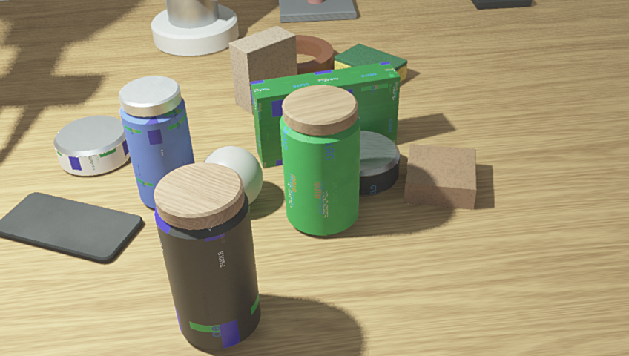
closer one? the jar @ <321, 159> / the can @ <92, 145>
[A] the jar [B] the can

A

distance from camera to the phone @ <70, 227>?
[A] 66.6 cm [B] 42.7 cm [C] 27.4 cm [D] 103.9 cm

A

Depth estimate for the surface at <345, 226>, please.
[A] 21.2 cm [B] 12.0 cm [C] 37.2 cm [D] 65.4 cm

D

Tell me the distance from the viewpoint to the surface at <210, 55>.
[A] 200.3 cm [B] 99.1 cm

B

